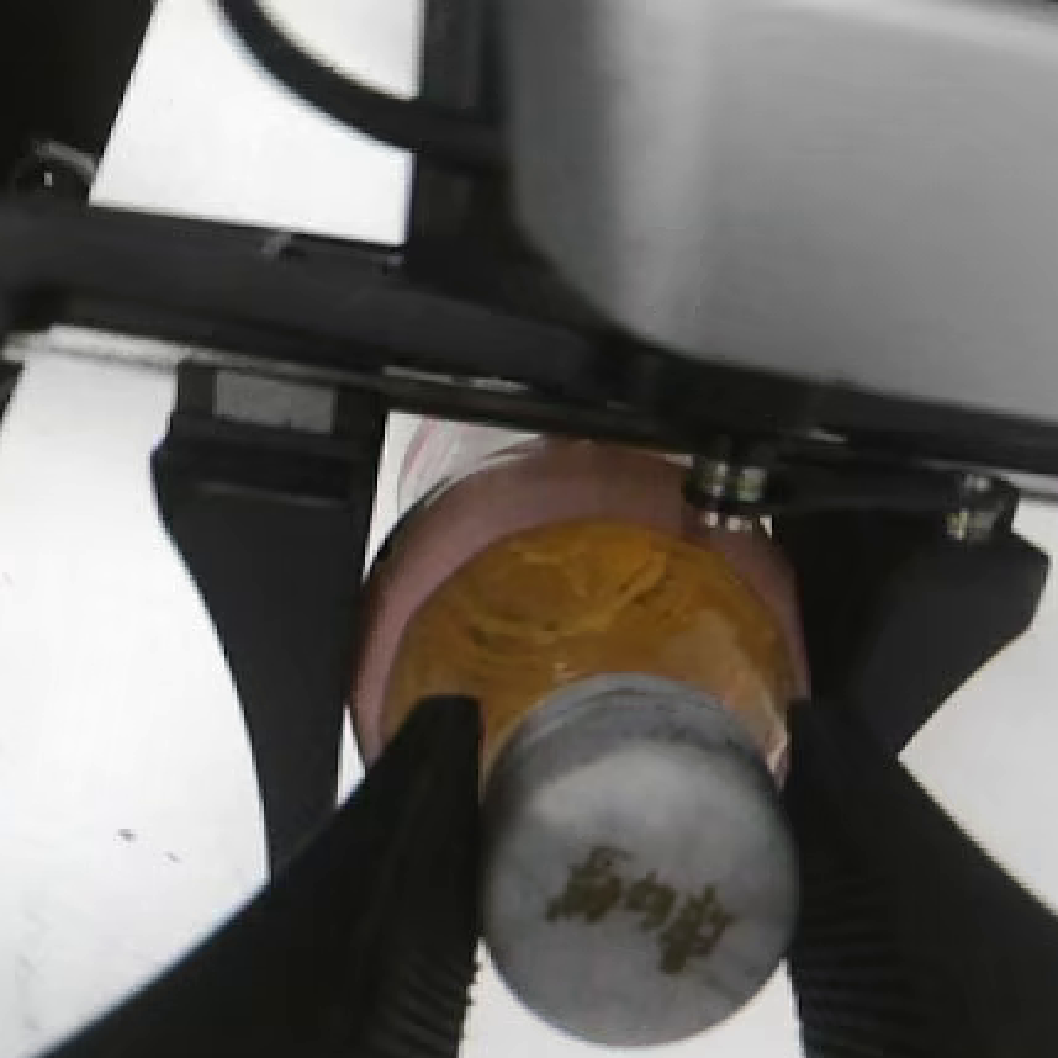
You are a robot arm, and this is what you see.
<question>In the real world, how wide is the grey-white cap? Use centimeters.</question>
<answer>The grey-white cap is roughly 2.6cm across.</answer>
